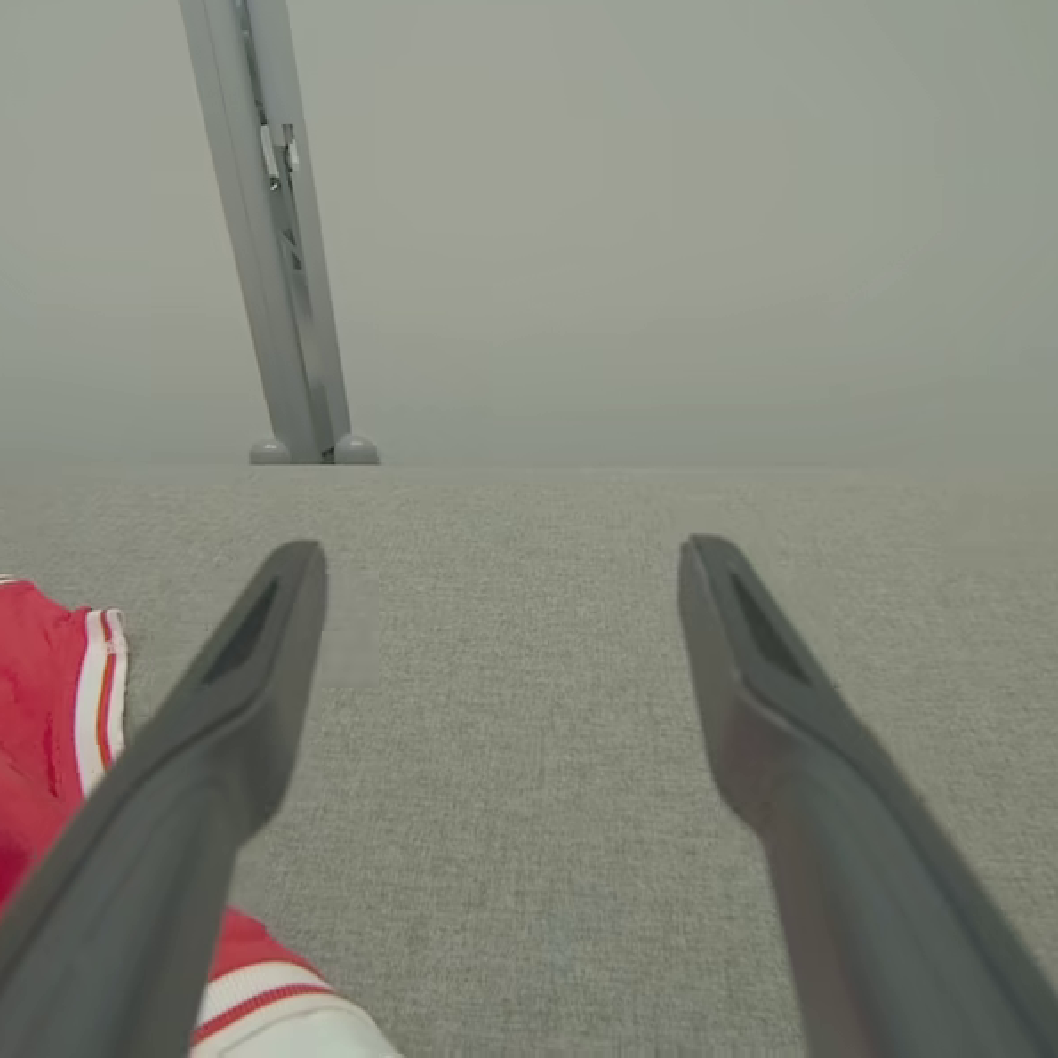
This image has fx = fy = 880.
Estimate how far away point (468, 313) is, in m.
0.713
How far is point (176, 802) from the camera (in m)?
0.071
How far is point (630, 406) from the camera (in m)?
0.735
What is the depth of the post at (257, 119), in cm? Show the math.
True size ≈ 7.4 cm
Edge pixels: (206, 128), (303, 112)
Apparent size = √((303 - 206)² + (128 - 112)²) = 98 px
Distance from the camera = focal length × true size / apparent size = 880 × 7.4 / 98 = 66.4 cm
